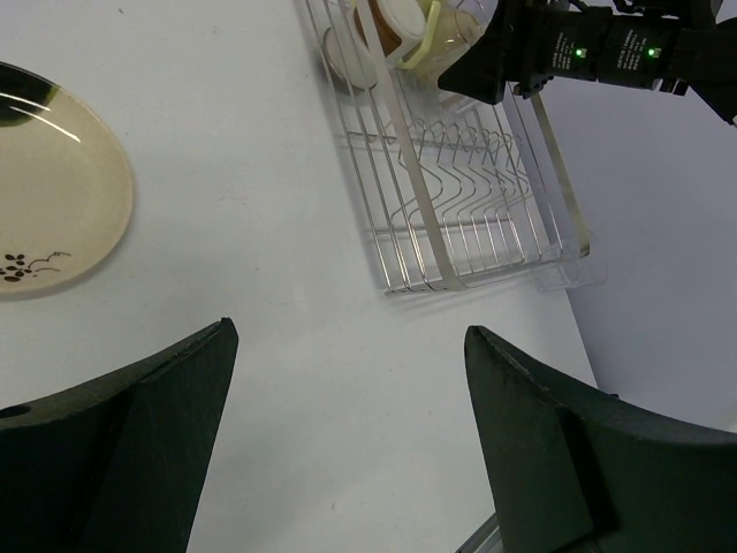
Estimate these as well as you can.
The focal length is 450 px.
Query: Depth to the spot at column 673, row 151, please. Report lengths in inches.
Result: 25.6in
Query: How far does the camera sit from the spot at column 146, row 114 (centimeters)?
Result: 35.6cm
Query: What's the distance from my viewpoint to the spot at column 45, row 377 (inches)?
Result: 10.7in
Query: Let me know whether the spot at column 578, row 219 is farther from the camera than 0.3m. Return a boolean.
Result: true
